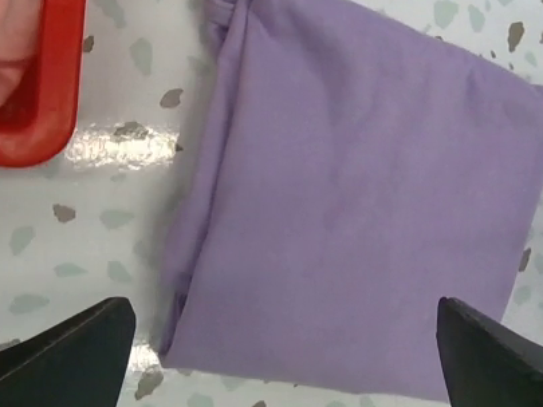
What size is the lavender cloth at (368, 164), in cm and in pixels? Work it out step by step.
True size: about 21.6 cm
Edge pixels: (336, 389), (390, 21)
Size in pixels = sqrt((390 - 336)^2 + (389 - 21)^2) = 372 px
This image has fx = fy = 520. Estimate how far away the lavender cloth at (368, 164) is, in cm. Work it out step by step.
Depth = focal length * true size / size in pixels = 520 * 21.6 / 372 = 30.2 cm
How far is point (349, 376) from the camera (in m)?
0.313
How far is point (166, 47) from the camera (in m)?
0.276
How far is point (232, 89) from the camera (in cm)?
26.7
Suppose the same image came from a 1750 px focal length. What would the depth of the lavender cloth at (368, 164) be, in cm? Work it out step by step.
Depth = focal length * true size / size in pixels = 1750 * 21.6 / 372 = 101.6 cm
